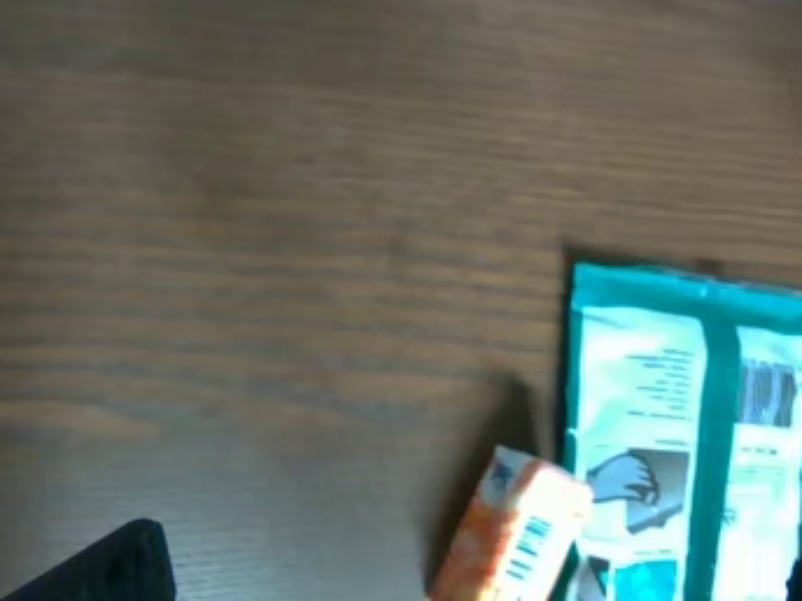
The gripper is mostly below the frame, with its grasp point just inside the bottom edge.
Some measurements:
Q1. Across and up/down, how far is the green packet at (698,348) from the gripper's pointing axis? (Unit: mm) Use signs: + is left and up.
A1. [-93, -98]

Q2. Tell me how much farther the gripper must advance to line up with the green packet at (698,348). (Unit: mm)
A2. 230

